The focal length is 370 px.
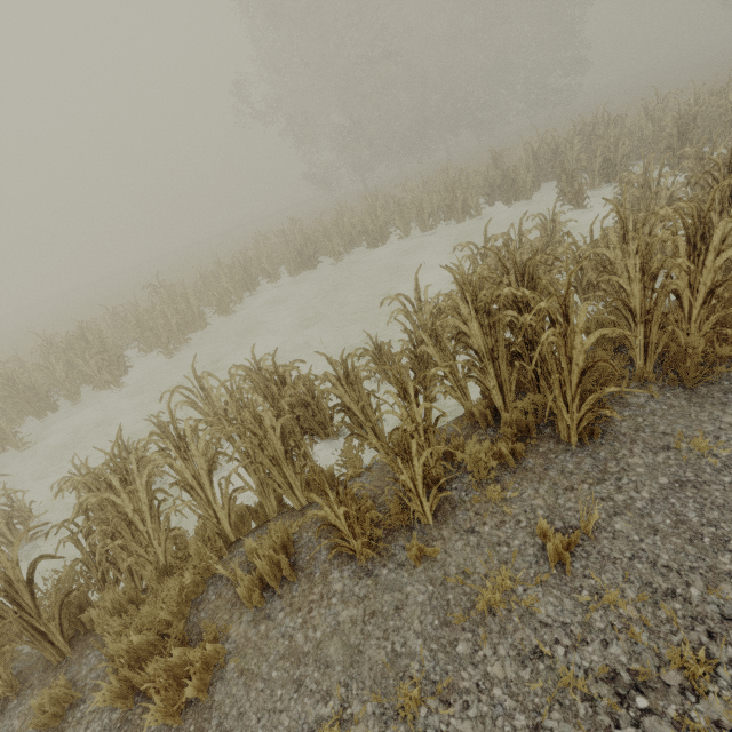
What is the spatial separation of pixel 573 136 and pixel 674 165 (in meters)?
4.07

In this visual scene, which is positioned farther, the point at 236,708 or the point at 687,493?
the point at 687,493

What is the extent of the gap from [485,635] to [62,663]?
4049mm

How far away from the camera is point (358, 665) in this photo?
9.05 ft

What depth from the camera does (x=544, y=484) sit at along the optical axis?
3.52m

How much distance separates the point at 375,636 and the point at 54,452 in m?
10.1

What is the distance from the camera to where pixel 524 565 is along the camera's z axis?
2.97 metres

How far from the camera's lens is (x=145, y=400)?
1043cm

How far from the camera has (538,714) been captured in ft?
7.35

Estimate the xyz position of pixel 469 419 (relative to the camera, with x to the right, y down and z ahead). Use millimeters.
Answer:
(1310, 673, 4633)

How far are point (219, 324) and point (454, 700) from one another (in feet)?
46.4

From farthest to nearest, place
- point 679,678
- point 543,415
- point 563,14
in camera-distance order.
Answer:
point 563,14
point 543,415
point 679,678

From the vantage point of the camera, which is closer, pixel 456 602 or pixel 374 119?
pixel 456 602

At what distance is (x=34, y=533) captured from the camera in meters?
5.83

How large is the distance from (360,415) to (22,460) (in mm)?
9741

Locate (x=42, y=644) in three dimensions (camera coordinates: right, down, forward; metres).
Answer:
(-3.12, 2.69, 3.53)

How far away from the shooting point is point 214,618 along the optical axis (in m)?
3.45

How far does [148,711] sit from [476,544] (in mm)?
3000

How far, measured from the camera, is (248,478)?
6262mm

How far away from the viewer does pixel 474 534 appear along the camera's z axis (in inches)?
131

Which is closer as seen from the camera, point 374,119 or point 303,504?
point 303,504

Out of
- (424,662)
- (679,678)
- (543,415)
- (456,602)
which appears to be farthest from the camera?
(543,415)
